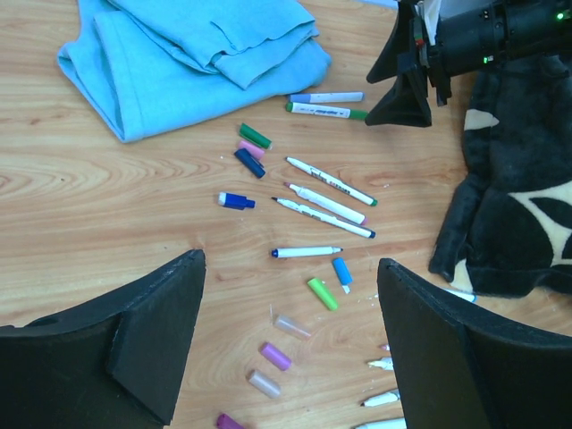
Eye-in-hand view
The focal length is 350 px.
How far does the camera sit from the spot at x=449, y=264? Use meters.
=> 0.440 m
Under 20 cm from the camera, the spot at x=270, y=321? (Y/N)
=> N
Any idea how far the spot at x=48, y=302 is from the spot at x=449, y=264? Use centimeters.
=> 43.3 cm
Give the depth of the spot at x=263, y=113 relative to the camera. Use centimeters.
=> 44.6 cm
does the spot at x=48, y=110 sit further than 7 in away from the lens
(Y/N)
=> Y
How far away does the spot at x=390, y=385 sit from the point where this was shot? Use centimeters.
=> 37.6 cm
